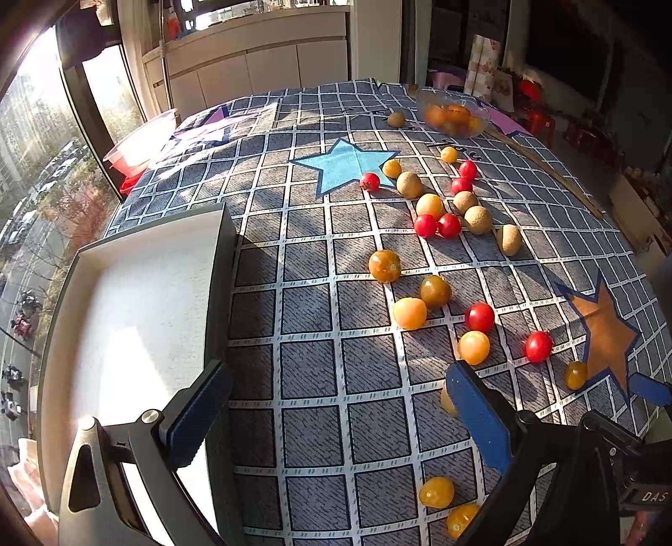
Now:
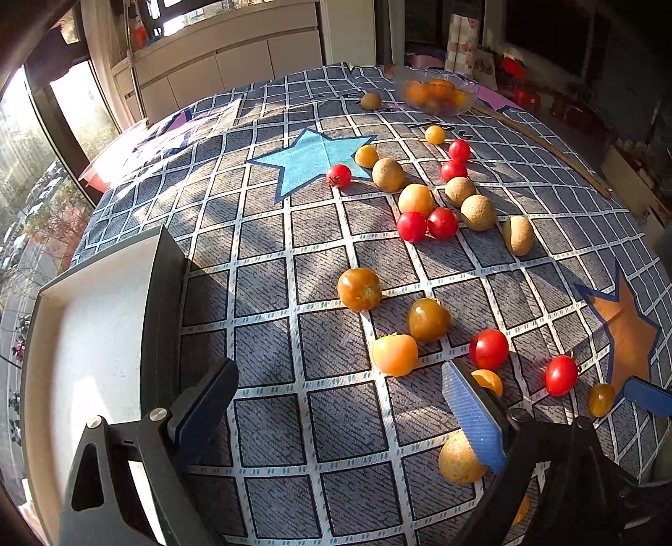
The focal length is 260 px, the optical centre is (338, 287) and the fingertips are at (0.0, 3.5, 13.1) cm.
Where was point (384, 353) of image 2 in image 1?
[401, 310]
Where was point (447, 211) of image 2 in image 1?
[453, 216]
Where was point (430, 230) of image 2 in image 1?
[439, 230]
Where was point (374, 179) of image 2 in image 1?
[398, 187]
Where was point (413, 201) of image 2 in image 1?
[427, 207]
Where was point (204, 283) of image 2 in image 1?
[255, 254]
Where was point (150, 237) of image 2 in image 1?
[207, 212]
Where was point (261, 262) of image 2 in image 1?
[306, 242]
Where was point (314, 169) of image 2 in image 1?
[348, 174]
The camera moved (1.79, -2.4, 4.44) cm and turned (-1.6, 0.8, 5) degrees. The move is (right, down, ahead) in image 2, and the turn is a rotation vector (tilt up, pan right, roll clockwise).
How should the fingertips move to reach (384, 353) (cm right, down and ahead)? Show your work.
Match in image 1: (401, 310)
Lens distortion: small
With the camera's turn undone = (401, 310) rotated by (1.6, -0.8, -5) degrees = (399, 297)
Disparity in y = 297 - 353 = -56 px
Pixels from centre = 297 - 287 = 10 px
Depth = (focal length * move down - pixels from centre * move ahead) / disparity = (260 * (-2.4) - 10 * 4.44) / (-56) = (-624 - 44.4) / (-56) = -668.4 / (-56) = 11.9 cm
Right of the camera = (x - centre x) * depth / focal length = (384 - 338) * 11.9 / 260 = 2.1 cm
Down from the camera = (y - centre y) * depth / focal length = (353 - 287) * 11.9 / 260 = 3.0 cm
Offset = (right, down, depth) - fingertips = (2.1, 3.0, 11.9) - (0.0, 3.5, 13.1) = (2.1, -0.5, -1.2) cm
If I closed now, would that point be between the fingertips? maybe
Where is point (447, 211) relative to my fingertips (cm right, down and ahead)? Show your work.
Match in image 1: (453, 216)
Lens distortion: too large to triangulate
Estimated depth: about 15.4 cm
Right of the camera: about 7.1 cm
Down from the camera: about -4.9 cm
Offset = (right, down, depth) - fingertips = (7.1, -4.9, 15.4) - (0.0, 3.5, 13.1) = (7.1, -8.4, 2.3) cm
If I closed now, would that point be between the fingertips? no
